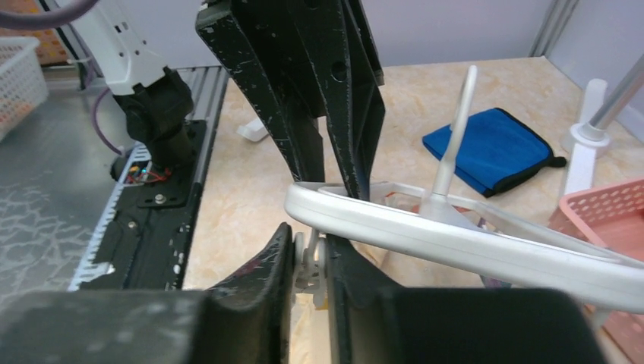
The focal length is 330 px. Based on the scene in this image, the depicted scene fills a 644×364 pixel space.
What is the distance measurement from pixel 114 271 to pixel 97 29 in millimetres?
282

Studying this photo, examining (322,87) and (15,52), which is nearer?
(322,87)

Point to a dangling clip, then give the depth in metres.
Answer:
(310, 261), 0.139 metres

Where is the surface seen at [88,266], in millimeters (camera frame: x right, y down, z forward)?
(-288, 103, 402)

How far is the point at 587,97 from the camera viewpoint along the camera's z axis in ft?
1.916

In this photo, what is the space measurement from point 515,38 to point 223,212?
74.9cm

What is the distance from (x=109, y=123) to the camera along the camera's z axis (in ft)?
1.970

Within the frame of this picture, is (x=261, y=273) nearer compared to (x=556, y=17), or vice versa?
(x=261, y=273)

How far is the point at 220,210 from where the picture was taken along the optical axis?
18.31 inches

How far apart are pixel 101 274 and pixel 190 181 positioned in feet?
0.545

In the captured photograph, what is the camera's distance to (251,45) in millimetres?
151

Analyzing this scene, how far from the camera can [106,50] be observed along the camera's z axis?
37.6cm

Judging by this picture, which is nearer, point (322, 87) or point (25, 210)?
point (322, 87)

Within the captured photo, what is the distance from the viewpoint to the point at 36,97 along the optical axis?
63.5cm

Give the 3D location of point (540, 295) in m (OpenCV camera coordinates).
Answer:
(0.023, 0.012, 0.034)

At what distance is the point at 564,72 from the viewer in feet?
2.268

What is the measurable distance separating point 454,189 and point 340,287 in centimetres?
44.1

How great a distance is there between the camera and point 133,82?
0.394 metres
